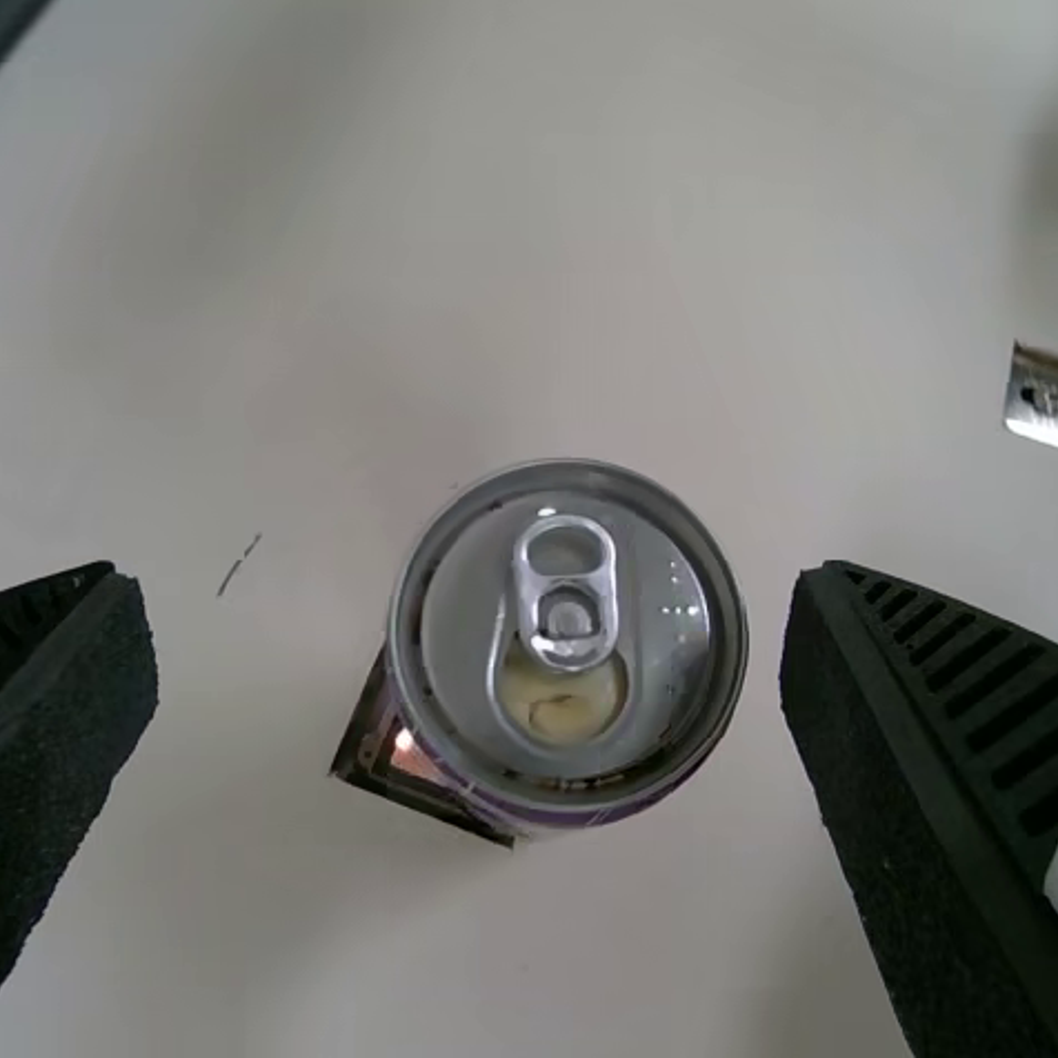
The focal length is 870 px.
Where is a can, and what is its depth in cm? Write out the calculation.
Location: (576, 645)
Edge pixels: (460, 493), (670, 791)
Span in pixels = √((670 − 460)² + (791 − 493)²) = 365 px
Real span ≈ 5.4 cm
Depth = focal length × real span / span in pixels = 870 × 5.4 / 365 = 12.9 cm
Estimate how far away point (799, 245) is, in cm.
34.4
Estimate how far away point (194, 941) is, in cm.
24.7
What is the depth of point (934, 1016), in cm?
7.5
